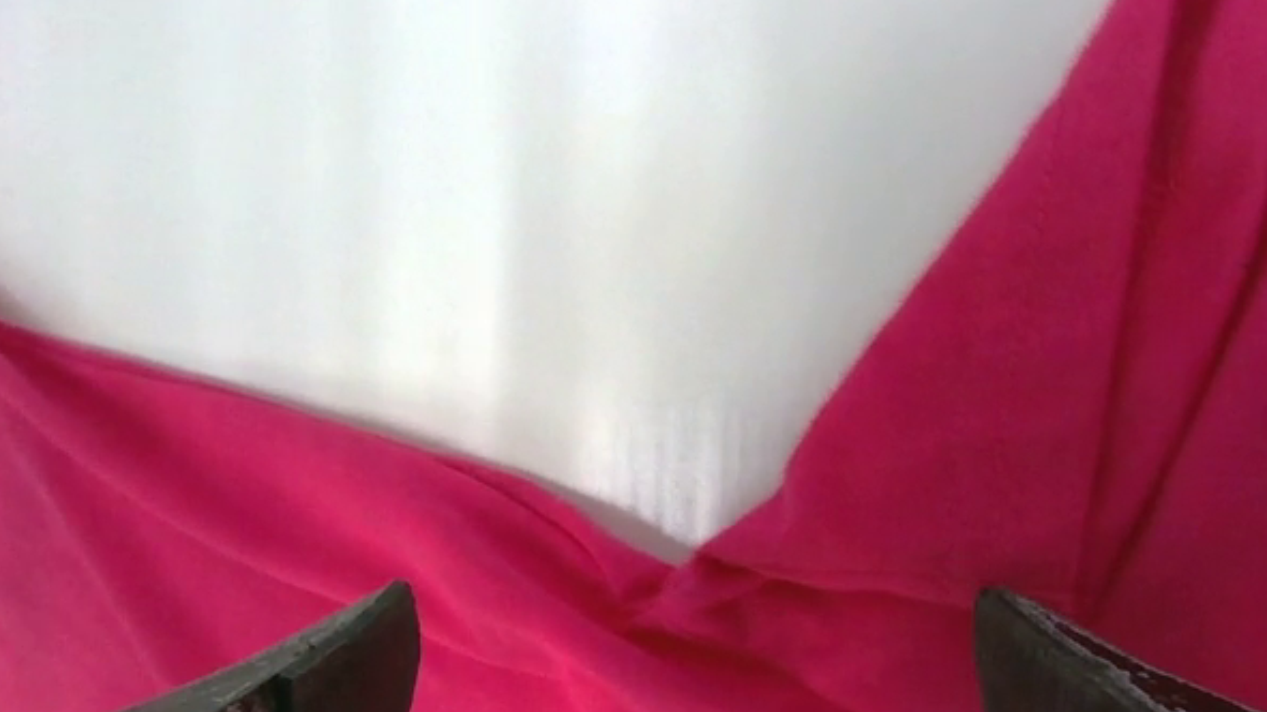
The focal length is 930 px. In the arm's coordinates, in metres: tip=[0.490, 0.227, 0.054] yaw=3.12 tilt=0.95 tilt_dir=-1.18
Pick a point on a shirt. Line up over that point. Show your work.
Shirt: pixel (667, 603)
Where the gripper would land: (760, 588)
Error right in the image ~ -0.021 m
Error up in the image ~ -0.004 m
Image right, in the arm's axes = (cos(yaw), sin(yaw)) = (cos(3.12), sin(3.12)) = (-1.000, 0.022)
Image up, in the arm's axes = (-sin(yaw), cos(yaw)) = (-0.022, -1.000)
Move = error right * image right + error up * image up = -0.021 * (-1.000, 0.022) + (-0.004) * (-0.022, -1.000) = (0.021, 0.004) m
Target = tip + move = (0.490, 0.227) + (0.021, 0.004) = (0.511, 0.231) m
Length of the move = sqrt(0.021**2 + 0.004**2) = 0.021 m
Lined up already (within 0.02 m)? 0.021 >= 0.02, so no
